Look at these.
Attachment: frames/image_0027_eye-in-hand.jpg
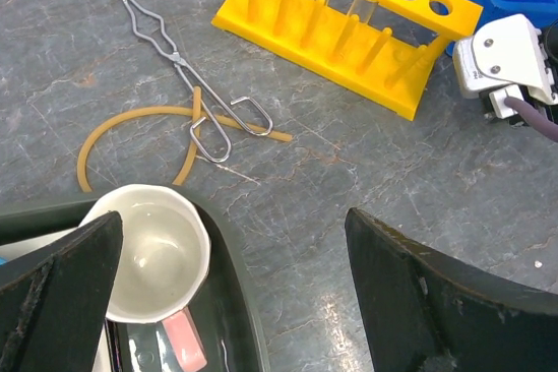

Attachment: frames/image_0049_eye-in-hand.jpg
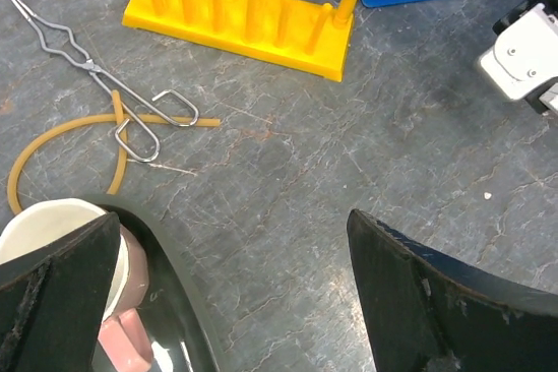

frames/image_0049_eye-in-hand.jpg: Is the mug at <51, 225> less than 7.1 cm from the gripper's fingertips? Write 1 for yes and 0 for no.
0
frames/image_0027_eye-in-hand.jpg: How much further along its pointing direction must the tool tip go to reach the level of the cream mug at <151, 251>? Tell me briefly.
About 3.7 cm along the axis.
